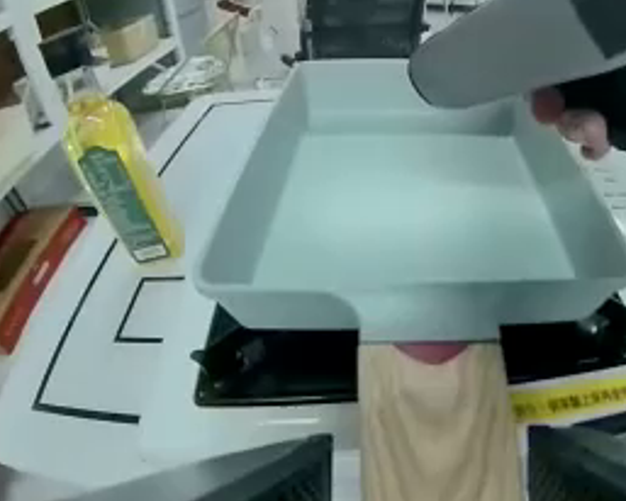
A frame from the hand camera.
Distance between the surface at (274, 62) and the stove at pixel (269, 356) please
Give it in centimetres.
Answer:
367.7 cm
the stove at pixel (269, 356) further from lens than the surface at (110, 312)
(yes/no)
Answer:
no
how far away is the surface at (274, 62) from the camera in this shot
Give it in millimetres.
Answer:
3349 mm
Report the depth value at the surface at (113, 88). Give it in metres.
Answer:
1.530 m
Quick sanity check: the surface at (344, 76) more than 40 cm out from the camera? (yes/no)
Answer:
no
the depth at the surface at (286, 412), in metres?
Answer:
0.152 m
